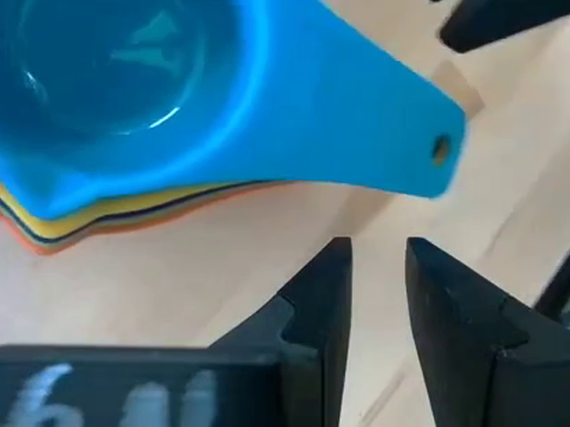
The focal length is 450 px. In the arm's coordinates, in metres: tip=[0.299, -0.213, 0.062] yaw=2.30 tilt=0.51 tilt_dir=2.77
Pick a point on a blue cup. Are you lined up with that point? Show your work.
Blue cup: pixel (104, 65)
Spot straight below the gripper: (286, 209)
Error right in the picture ≈ -0.059 m
Error up in the picture ≈ 0.047 m
Picture right, in the arm's axes = (cos(yaw), sin(yaw)) = (cos(2.30), sin(2.30)) = (-0.666, 0.746)
Picture up, in the arm's axes = (-sin(yaw), cos(yaw)) = (-0.746, -0.666)
Move = error right × picture right + error up × picture up = -0.059 × (-0.666, 0.746) + 0.047 × (-0.746, -0.666) = (0.004, -0.075) m
Goal = tip + move = (0.299, -0.213) + (0.004, -0.075) = (0.303, -0.288) m
Length of the move = √(0.004² + (-0.075)²) = 0.075 m
Lined up (within 0.02 m)? 0.075 ≥ 0.02, so no
